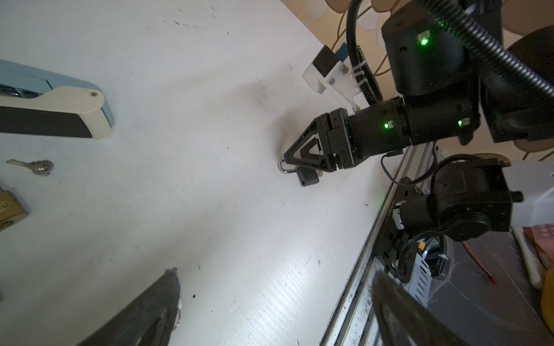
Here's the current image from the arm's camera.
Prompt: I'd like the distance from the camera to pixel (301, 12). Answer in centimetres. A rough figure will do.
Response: 58 centimetres

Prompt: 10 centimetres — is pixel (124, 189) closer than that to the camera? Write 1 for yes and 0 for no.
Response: 0

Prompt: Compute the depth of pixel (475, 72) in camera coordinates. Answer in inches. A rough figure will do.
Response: 6 inches

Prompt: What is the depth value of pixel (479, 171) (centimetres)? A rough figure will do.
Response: 24 centimetres

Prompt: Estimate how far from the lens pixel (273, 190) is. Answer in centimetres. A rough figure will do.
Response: 29 centimetres

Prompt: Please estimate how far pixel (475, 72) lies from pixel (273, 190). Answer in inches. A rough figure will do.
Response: 9 inches

